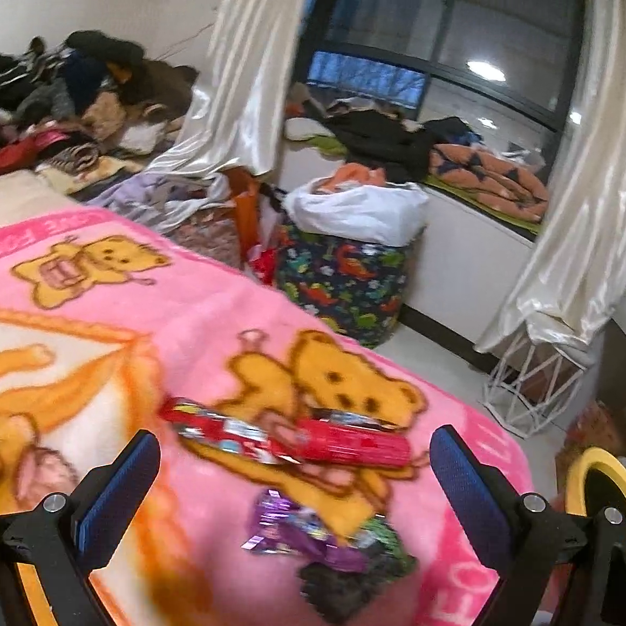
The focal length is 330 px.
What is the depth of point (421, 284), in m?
1.409
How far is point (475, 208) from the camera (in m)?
1.136
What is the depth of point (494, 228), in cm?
111.6
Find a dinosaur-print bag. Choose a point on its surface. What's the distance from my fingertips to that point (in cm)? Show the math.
Where the fingertips would meet: at (289, 430), depth: about 13.1 cm
Dinosaur-print bag: at (352, 283), depth: about 108.6 cm
Forward = object depth - fingertip depth = 108.6 - 13.1 = 95.5 cm
Right of the fingertips: about 20.6 cm
Down from the fingertips: about -23.4 cm
Total distance = sqrt(forward^2 + right^2 + down^2) = sqrt(95.5^2 + 20.6^2 + (-23.4)^2) = 100.5 cm
